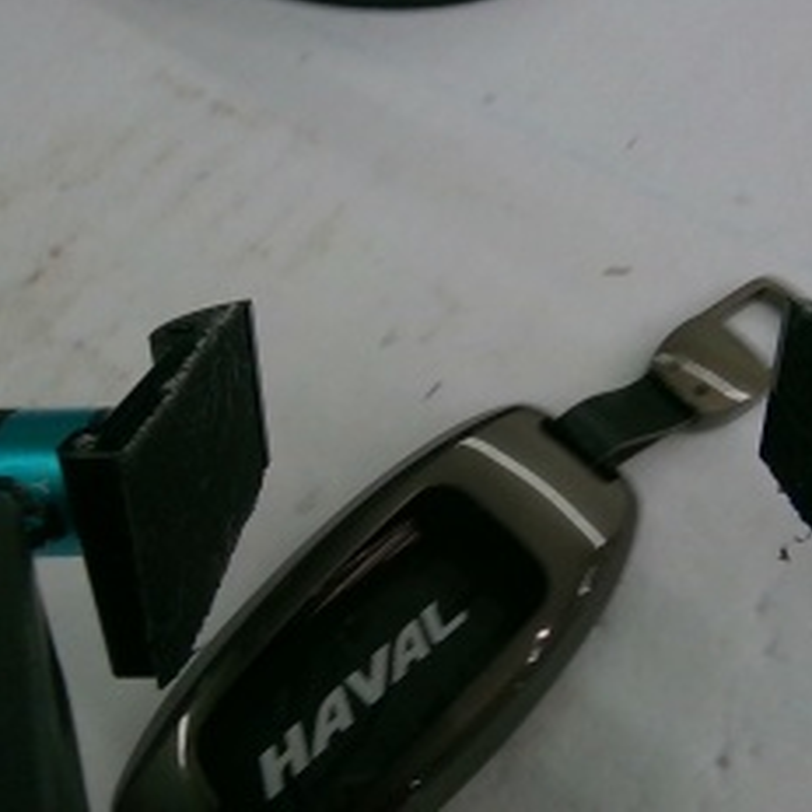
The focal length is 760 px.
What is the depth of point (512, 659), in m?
0.111
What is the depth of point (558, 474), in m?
0.131
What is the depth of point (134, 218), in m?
0.167
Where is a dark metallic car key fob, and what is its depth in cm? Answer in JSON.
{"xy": [390, 656], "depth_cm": 11.0}
